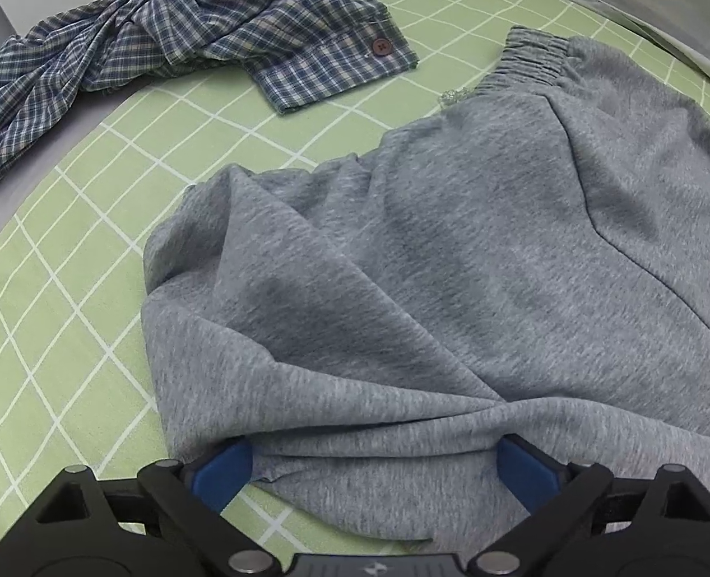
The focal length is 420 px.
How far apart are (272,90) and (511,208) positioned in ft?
0.559

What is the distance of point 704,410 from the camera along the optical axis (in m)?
0.128

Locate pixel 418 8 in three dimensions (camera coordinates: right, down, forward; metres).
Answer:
(0.050, -0.244, 0.296)

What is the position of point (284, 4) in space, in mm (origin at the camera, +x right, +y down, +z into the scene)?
(-47, -187, 222)

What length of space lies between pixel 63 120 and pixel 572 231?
381 mm

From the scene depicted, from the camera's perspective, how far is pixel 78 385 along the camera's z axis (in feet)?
0.546

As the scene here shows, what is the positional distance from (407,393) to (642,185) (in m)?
0.154

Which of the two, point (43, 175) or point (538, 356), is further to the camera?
point (43, 175)

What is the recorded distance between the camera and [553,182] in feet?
0.500

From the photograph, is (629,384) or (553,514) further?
(629,384)

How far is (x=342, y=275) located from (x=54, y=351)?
16.5 cm

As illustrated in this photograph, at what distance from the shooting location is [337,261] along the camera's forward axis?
0.130m

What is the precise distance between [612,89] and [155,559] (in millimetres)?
322

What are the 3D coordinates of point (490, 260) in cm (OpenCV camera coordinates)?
(4.8, -1.0, 14.2)

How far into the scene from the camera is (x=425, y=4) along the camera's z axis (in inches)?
11.78

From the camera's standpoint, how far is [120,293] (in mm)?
187

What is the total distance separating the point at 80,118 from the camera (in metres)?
0.268

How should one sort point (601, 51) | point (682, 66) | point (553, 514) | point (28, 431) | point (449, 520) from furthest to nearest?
point (682, 66) > point (601, 51) > point (28, 431) > point (449, 520) > point (553, 514)

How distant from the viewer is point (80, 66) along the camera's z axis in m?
0.242

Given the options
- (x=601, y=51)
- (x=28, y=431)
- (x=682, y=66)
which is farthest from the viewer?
(x=682, y=66)

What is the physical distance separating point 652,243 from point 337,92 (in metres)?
0.195

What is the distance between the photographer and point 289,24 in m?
0.228

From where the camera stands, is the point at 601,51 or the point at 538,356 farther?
the point at 601,51
